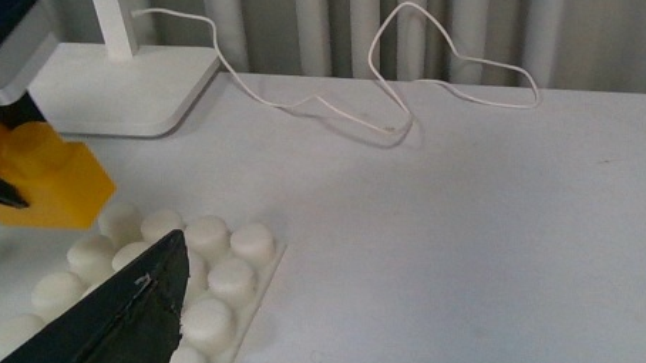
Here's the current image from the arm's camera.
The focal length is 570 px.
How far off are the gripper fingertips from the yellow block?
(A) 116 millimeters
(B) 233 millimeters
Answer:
B
